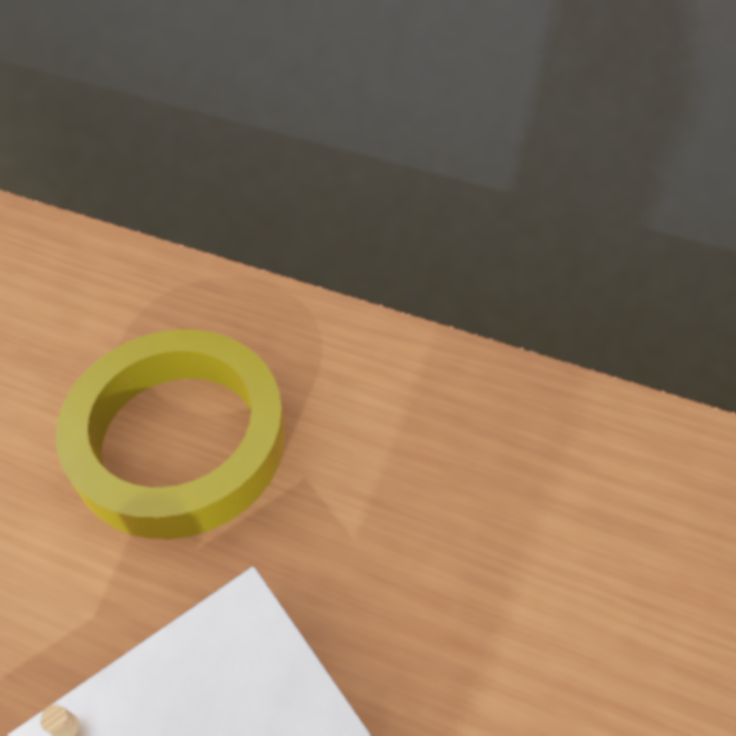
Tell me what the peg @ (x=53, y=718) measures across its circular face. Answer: ~9mm
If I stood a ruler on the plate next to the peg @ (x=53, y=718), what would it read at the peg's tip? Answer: ~14mm
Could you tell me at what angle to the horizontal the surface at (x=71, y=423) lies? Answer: ~0°
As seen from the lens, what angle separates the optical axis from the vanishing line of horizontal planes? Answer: ~54°
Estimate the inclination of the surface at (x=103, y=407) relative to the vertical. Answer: ~0°
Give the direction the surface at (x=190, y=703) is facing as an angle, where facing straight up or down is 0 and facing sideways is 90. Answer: ~0°
